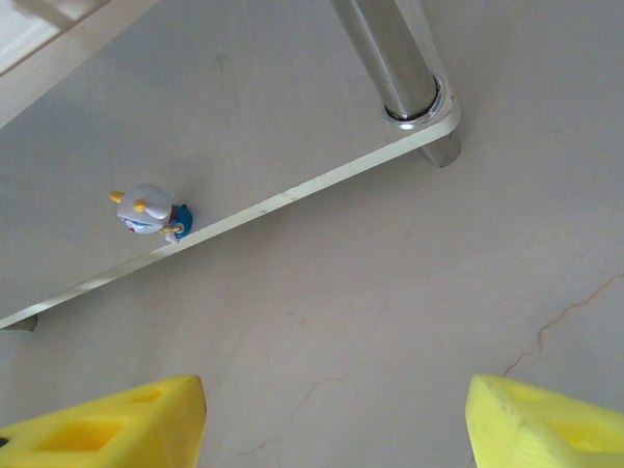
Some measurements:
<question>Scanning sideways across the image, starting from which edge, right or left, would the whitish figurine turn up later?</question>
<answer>right</answer>
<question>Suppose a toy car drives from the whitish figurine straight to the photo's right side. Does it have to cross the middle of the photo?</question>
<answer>yes</answer>
